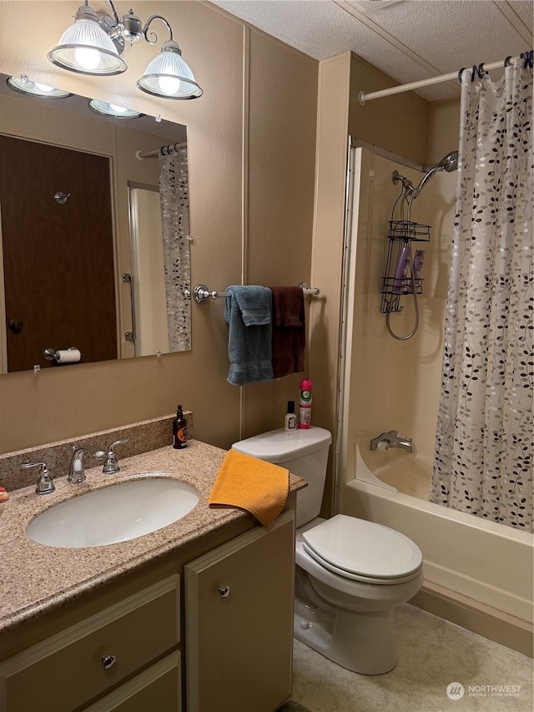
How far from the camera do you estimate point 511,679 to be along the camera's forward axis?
5.87ft

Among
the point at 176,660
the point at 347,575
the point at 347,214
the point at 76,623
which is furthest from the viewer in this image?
the point at 347,214

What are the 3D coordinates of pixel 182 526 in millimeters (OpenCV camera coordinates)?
(-206, 414, 1243)

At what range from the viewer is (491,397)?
2.02 metres

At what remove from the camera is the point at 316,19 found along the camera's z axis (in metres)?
1.88

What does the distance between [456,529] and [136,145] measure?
6.09 ft

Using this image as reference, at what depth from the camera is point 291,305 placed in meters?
2.06

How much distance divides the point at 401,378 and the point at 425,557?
100 centimetres

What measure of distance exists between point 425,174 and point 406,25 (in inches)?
35.6

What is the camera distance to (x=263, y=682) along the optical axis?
1.49m

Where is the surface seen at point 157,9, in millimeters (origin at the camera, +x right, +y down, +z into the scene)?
(-352, -1111, 1640)

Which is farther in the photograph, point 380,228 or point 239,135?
point 380,228

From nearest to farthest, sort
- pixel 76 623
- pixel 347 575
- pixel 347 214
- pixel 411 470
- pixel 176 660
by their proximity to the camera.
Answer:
pixel 76 623
pixel 176 660
pixel 347 575
pixel 347 214
pixel 411 470

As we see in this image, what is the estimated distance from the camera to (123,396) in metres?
1.70

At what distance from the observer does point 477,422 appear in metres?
2.05

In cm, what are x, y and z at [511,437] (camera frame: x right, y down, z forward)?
(96, 32, 200)

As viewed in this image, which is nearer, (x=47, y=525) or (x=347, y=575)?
(x=47, y=525)

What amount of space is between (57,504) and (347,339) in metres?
1.43

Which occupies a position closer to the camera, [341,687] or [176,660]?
[176,660]

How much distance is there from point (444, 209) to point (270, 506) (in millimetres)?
1974

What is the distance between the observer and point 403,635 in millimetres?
2010

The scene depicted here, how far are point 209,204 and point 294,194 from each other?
20.0 inches

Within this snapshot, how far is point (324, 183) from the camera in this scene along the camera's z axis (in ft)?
7.55
